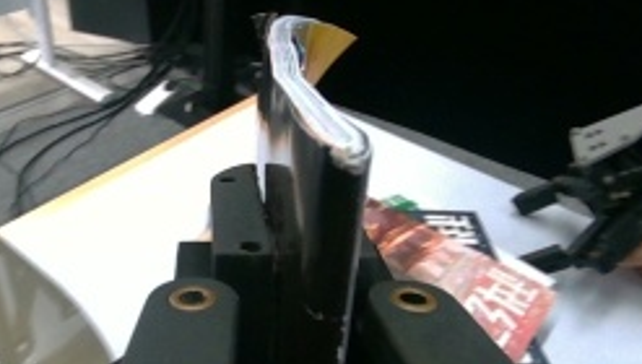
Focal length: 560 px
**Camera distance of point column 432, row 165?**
68.1 centimeters, roughly.

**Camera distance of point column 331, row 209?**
6.3 centimeters, roughly.

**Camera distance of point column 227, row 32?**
179.6 centimeters, roughly.

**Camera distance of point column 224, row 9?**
173.0 centimeters, roughly.

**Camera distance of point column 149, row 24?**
193.0 centimeters, roughly.

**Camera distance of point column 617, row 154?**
51.5 centimeters, roughly.

